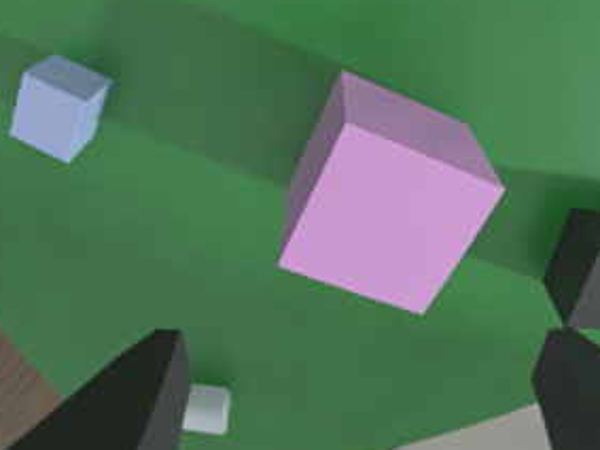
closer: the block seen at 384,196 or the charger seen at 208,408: The block
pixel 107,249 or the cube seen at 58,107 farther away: Pixel 107,249
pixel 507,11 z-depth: 19.0 cm
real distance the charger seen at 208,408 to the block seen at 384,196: 17.9 cm
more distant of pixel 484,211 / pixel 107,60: Pixel 107,60
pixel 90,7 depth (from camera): 19.7 cm
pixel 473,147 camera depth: 19.3 cm
